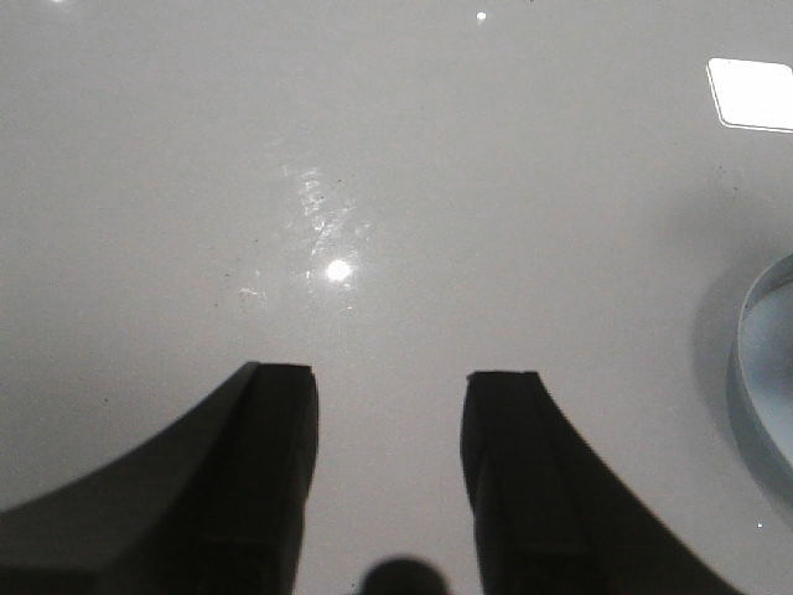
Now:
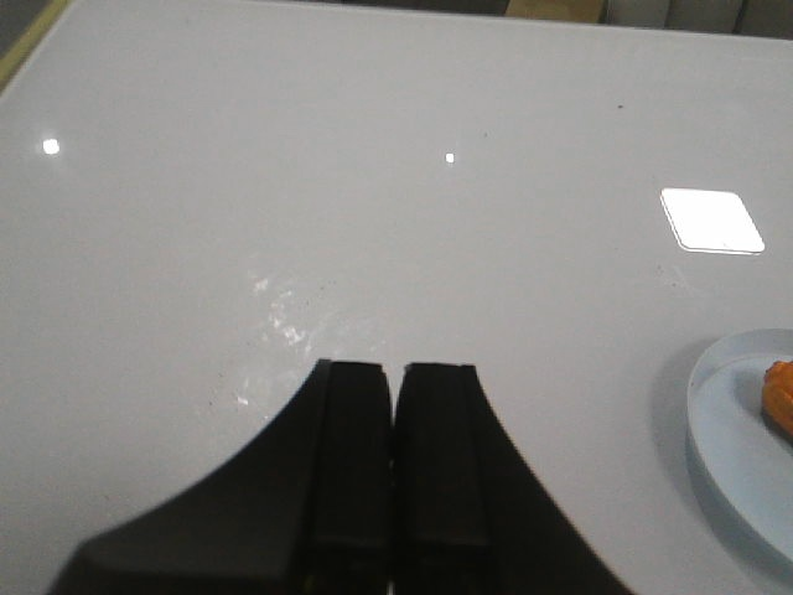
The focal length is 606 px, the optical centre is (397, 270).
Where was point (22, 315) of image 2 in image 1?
[13, 199]
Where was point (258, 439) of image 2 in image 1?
on the gripper
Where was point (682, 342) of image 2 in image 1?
[737, 256]
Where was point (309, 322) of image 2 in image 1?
[324, 220]
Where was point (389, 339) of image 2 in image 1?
[411, 241]
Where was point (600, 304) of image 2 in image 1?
[649, 208]
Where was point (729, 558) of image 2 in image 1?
[762, 492]
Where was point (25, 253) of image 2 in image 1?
[13, 128]
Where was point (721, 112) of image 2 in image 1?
out of view
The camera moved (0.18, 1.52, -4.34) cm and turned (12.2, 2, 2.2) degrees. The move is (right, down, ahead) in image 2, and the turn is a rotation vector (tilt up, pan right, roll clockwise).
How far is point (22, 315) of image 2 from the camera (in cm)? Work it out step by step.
Match in image 1: (13, 199)
Lens distortion: small
With the camera's turn undone = (13, 199) rotated by (-12.2, -2, -2.2) degrees = (-18, 344)
Disparity in x = -18 - 22 = -40 px
Pixels from centre = -18 - 397 = -415 px
Depth = (focal length * move right - pixels from centre * move ahead) / disparity = (606 * 0.18 - (-415) * (-4.34)) / (-40) = (109.08 - 1801.1) / (-40) = -1692.02 / (-40) = 42.3 cm
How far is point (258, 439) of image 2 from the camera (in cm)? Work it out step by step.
Match in image 1: it moves with the camera, so can't triangulate
Estimated depth: about 8.6 cm
